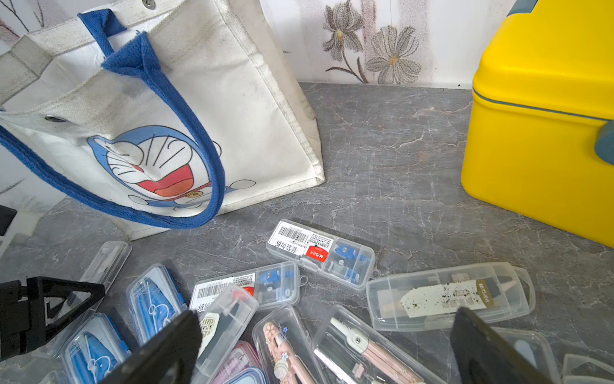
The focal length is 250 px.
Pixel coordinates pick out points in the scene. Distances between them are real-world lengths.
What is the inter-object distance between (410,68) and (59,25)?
495 millimetres

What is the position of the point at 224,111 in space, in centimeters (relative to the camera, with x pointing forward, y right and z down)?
(25.6, -8.2, -7.6)

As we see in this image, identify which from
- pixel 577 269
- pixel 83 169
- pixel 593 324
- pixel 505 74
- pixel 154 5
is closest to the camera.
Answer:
pixel 505 74

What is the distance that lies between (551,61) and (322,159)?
0.891 ft

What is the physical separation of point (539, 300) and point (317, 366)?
19.8 cm

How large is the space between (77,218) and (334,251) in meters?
0.524

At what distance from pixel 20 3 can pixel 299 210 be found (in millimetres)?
708

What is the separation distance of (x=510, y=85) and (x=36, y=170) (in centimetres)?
39.7

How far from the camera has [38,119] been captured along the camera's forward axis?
19.4 centimetres

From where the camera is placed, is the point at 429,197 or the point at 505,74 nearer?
the point at 505,74

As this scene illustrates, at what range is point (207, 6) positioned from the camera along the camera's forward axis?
0.201 m

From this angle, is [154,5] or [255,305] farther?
[154,5]

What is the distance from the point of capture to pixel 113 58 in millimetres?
177

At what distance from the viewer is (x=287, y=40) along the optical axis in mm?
521

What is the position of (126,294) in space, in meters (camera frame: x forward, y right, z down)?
(0.340, -0.228, 0.120)

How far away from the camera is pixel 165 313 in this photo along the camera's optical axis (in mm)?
304

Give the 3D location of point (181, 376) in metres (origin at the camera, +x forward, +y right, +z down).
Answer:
(0.092, -0.043, 0.059)

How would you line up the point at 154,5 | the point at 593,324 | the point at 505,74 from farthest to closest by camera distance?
the point at 154,5 → the point at 593,324 → the point at 505,74

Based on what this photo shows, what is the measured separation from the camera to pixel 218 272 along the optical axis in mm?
332

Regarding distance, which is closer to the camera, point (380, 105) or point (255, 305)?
point (255, 305)

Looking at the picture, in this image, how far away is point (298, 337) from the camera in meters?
0.252

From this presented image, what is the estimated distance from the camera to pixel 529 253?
228 mm

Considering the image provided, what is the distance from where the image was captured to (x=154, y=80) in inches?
7.63
